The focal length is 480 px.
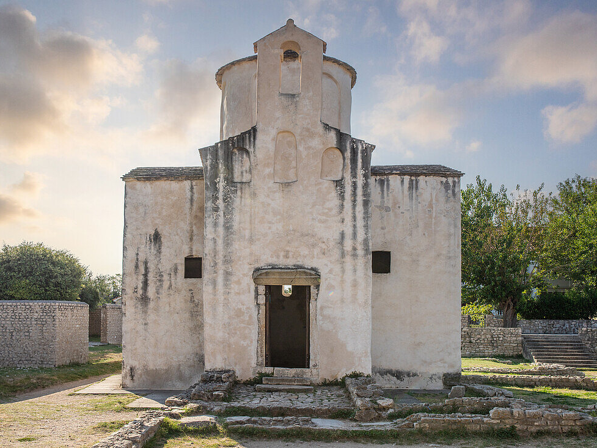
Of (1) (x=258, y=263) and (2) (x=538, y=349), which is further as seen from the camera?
(2) (x=538, y=349)

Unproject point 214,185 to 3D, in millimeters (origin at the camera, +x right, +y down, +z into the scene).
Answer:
(-2245, -1033, 12914)

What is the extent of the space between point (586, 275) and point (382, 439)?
2630 cm

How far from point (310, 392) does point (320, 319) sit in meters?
1.86

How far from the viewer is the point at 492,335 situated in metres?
23.9

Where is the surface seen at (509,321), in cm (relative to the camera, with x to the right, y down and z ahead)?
(1195, 551, 2777)

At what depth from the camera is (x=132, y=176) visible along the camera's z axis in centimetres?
1419

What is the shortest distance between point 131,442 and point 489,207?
2853 cm

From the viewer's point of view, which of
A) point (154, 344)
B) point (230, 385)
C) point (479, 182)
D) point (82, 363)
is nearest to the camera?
point (230, 385)

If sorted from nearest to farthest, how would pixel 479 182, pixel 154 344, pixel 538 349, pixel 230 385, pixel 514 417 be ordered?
1. pixel 514 417
2. pixel 230 385
3. pixel 154 344
4. pixel 538 349
5. pixel 479 182

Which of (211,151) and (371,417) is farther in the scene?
(211,151)

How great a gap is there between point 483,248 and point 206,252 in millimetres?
20015

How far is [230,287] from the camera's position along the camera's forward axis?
12552 millimetres

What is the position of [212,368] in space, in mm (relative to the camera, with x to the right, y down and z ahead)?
(-2229, 3741, 12454)

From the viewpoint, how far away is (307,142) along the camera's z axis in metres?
13.1

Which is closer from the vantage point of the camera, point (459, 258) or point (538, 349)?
point (459, 258)

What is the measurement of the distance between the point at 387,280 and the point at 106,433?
842 centimetres

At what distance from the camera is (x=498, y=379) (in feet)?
50.2

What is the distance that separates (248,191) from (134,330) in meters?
5.24

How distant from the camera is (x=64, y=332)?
56.9 feet

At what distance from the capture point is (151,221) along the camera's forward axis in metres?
14.1

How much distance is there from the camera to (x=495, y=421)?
359 inches

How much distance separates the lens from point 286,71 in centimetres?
1662
